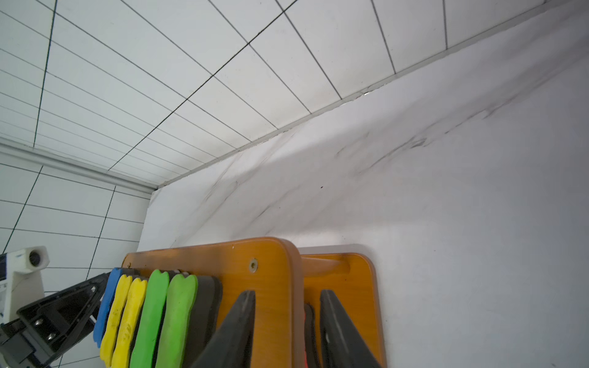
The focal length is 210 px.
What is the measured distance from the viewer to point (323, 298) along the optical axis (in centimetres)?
9.2

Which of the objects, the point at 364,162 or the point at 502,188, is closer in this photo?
the point at 502,188

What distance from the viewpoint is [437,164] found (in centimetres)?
20.9

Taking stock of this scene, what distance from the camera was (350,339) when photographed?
2.58 inches

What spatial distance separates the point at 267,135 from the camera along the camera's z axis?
41.2 centimetres

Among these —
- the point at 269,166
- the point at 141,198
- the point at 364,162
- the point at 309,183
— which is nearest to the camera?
the point at 364,162

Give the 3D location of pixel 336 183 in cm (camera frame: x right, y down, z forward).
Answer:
(6.7, -0.1, 27.9)

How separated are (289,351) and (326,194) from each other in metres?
0.202

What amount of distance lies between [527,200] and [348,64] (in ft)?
0.767

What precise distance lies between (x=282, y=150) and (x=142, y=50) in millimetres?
241

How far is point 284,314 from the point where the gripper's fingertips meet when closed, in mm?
16

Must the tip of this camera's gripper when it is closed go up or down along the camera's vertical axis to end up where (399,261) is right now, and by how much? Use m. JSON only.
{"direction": "down", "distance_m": 0.021}

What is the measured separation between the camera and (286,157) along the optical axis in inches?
14.06

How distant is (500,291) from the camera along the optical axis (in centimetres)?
15.8

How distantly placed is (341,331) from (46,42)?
1.540ft

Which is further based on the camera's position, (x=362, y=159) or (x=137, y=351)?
(x=362, y=159)

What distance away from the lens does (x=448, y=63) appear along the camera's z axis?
0.234 m

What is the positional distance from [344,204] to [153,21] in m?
0.317

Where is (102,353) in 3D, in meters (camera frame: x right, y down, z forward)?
(-0.173, 0.148, 0.193)

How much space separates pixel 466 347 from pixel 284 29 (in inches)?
13.63

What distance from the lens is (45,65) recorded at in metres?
0.316

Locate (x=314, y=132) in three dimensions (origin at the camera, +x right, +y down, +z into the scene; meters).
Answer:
(0.046, -0.079, 0.335)

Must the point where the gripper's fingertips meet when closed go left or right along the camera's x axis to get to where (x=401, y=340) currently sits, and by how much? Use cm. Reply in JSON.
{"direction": "right", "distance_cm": 10.4}

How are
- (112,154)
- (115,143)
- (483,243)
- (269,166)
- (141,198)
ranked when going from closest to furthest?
(483,243), (269,166), (115,143), (112,154), (141,198)

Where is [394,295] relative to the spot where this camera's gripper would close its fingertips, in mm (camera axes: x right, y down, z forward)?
(105, 50, 105)

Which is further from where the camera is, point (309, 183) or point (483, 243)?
point (309, 183)

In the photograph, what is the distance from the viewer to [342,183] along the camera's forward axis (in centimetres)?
27.3
